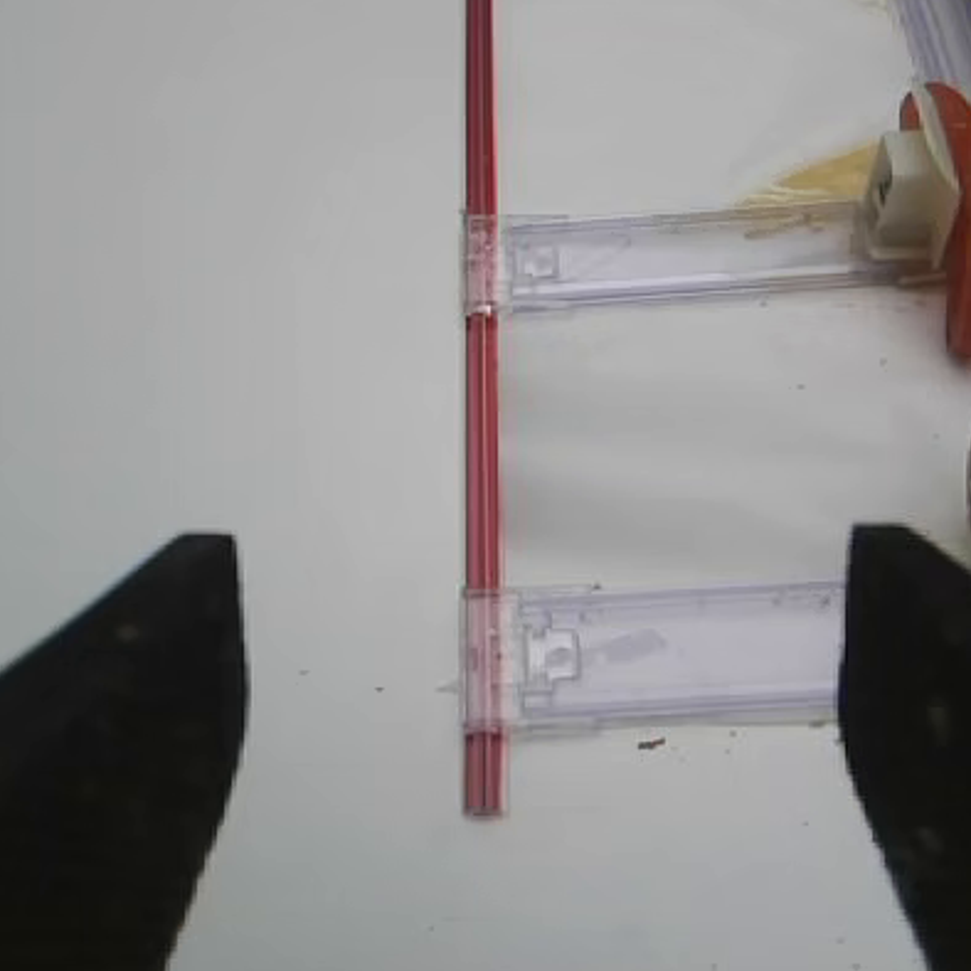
Which way should I jog the tool to line it up with the tomato slices near (969, 245), left or right?
Answer: Right.
depth from camera for the red strip near (476, 329)
Answer: It's about 39.7 cm away.
What's the left-right separation from the fingertips to the red strip near (476, 329)?
Answer: 1.7 cm to the left, more or less.
By how much should the gripper move forward to bring its tips level with the tomato slices near (969, 245)?
Answer: 24.0 cm from the fingertips.
